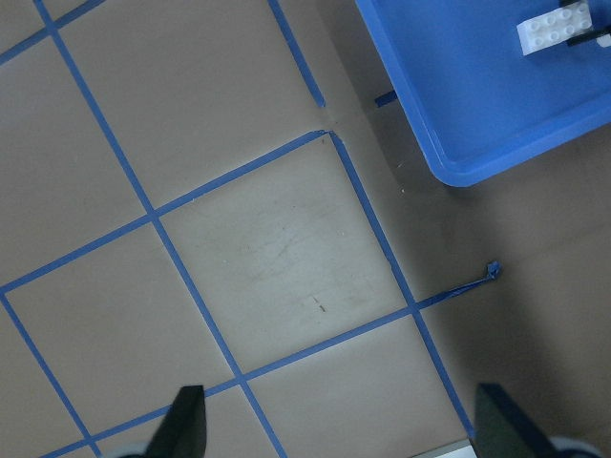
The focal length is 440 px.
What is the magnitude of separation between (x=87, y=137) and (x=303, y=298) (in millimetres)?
328

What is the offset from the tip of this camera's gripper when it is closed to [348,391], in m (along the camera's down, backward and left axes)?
(0.153, -0.412, -0.039)

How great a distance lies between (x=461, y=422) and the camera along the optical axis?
56.7 cm

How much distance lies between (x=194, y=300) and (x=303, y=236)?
0.541ft

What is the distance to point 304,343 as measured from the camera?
56.4 centimetres

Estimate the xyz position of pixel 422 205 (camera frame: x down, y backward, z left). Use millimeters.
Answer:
(-27, -516, -132)

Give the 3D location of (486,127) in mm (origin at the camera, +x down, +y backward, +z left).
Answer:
(-113, -491, -197)

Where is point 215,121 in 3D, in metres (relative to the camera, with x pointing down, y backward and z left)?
(-0.126, -0.518, 0.110)

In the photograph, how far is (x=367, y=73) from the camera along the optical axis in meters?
0.49

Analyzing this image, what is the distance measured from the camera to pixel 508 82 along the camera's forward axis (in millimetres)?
479

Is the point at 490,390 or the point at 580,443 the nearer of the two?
the point at 490,390

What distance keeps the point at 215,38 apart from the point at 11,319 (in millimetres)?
457

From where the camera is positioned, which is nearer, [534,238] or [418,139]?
[418,139]

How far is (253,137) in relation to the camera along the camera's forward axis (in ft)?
1.70

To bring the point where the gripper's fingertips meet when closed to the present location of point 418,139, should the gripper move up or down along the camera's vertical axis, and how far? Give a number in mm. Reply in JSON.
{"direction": "up", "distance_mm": 154}

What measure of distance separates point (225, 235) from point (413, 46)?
306mm

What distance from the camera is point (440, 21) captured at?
1.551 feet

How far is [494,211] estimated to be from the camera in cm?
51.0

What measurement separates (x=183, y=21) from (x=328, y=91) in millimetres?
182

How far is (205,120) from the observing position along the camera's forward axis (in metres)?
0.52

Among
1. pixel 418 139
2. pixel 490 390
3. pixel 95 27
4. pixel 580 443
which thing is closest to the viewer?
pixel 490 390

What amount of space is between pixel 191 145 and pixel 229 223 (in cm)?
10.4

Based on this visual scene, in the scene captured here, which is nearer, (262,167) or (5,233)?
(262,167)

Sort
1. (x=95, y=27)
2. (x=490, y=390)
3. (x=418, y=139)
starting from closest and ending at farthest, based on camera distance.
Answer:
(x=490, y=390) < (x=418, y=139) < (x=95, y=27)

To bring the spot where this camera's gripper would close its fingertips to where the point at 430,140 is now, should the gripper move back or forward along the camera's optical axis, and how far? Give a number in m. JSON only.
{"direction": "forward", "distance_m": 0.310}

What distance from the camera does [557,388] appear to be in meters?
0.55

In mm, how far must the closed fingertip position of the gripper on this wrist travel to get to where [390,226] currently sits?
379
